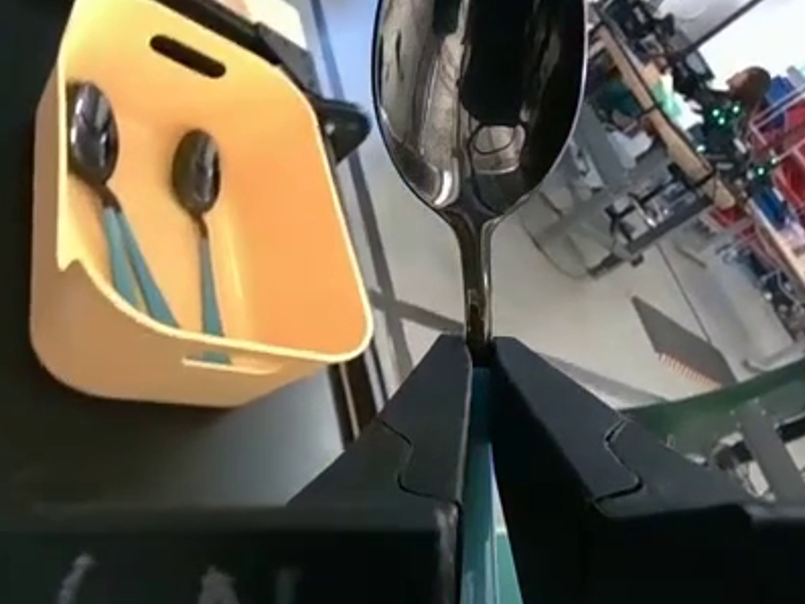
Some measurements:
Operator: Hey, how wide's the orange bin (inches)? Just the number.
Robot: 5.9
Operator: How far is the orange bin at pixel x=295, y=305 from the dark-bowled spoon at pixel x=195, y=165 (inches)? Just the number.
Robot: 4.3
